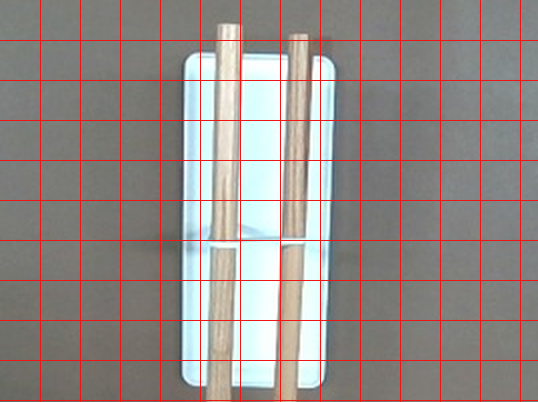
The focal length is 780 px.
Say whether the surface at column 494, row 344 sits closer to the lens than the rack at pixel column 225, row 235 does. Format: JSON {"answer": false}
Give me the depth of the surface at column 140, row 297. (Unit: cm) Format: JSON {"answer_cm": 56.9}
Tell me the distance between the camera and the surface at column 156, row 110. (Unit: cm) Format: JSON {"answer_cm": 56.6}
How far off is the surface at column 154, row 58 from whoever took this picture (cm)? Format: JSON {"answer_cm": 56.5}
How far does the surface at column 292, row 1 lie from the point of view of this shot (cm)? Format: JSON {"answer_cm": 56.6}
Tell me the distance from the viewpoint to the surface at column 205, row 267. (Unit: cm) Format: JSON {"answer_cm": 56.4}
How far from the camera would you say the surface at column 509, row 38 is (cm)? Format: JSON {"answer_cm": 57.0}
